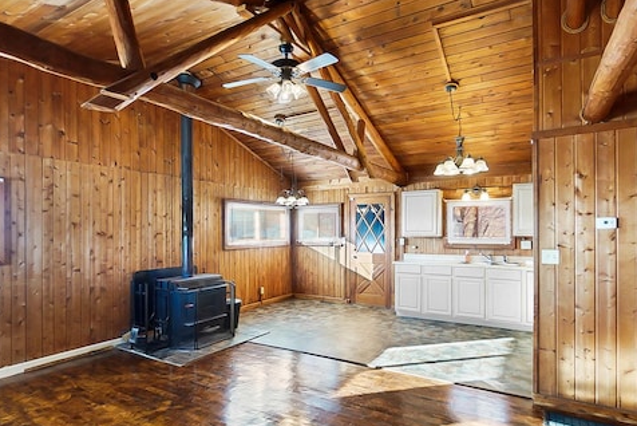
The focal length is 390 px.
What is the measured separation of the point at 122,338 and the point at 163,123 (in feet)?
10.1

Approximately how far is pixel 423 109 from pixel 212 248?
13.4 feet

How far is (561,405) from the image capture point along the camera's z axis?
10.4ft

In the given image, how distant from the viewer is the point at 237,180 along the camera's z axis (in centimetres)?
725

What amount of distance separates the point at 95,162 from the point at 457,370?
4895 millimetres

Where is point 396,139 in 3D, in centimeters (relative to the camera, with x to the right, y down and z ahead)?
(130, -120, 660)

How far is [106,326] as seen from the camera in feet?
15.7

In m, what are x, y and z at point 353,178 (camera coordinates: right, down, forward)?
(0.58, -0.55, 6.50)

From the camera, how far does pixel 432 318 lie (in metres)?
6.46

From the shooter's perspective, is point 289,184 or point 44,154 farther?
point 289,184

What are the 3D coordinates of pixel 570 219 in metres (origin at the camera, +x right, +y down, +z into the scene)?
(2.09, 0.06, 3.28)

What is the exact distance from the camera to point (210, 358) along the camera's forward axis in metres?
4.41

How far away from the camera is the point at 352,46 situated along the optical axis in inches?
193

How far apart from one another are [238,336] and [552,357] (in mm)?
3745

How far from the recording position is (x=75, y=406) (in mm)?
3144

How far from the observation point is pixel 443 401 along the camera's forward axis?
3.34 metres

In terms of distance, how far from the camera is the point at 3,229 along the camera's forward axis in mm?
3866

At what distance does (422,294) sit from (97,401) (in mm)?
4955

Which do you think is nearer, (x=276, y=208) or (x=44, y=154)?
(x=44, y=154)

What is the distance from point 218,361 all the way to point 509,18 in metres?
4.84

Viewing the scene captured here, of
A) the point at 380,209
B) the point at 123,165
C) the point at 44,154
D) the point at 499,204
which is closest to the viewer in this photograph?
the point at 44,154

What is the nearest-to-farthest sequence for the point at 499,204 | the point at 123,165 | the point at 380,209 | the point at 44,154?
the point at 44,154
the point at 123,165
the point at 499,204
the point at 380,209

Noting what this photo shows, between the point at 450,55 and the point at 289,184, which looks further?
the point at 289,184
